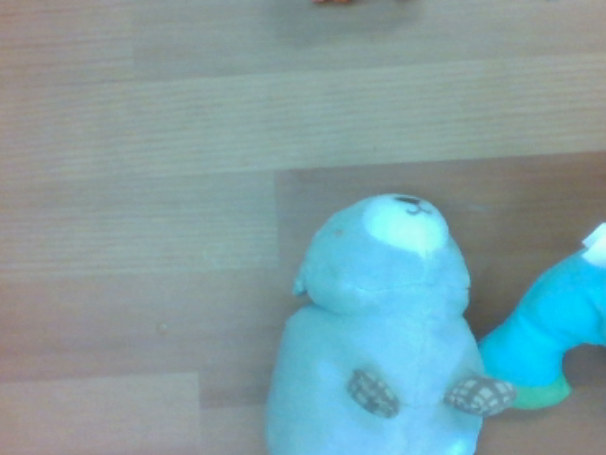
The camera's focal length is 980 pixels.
### Looking at this photo, what's the depth of the spot at 238,260, in inches?
That's 18.1 inches.

### How far back from the lens is the spot at 260,216, in inches?
It's roughly 18.0 inches from the lens.

### Which is nearest the camera out of the spot at 341,288 and the spot at 384,86?
Closer: the spot at 341,288

### what's the real distance the spot at 548,59 to the spot at 384,86
I need it in inches.
That's roughly 3.0 inches.

### In this image, is the spot at 257,298 over 8.9 inches away from the camera? Write 1 for yes and 0 for no.
1

